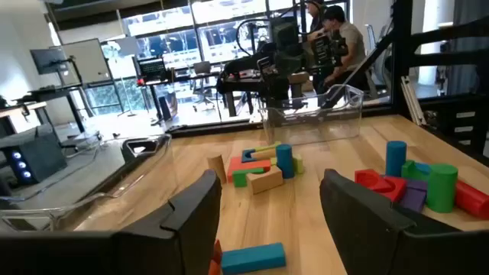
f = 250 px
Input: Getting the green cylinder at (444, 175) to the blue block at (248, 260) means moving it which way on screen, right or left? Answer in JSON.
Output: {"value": "left"}
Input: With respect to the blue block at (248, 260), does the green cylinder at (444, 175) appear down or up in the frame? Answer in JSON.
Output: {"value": "up"}
